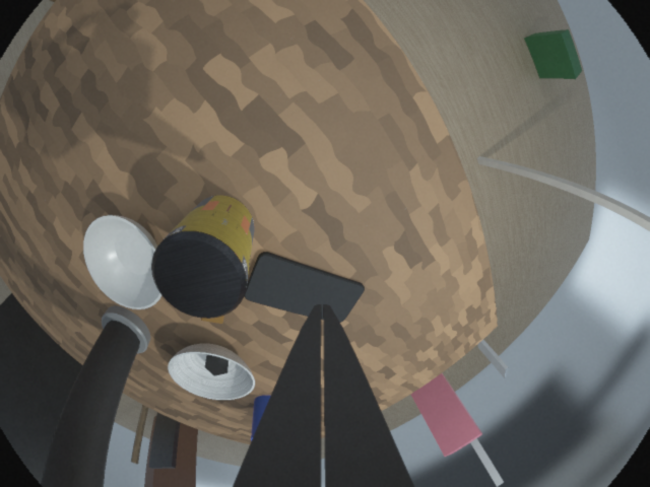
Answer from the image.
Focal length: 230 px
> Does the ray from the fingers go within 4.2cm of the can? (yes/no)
no
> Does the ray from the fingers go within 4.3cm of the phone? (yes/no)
no
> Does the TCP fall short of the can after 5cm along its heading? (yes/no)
no
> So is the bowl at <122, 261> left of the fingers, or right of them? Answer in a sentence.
That's left.
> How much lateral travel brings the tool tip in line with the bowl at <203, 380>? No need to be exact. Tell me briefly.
21cm left to line up with the bowl at <203, 380>.
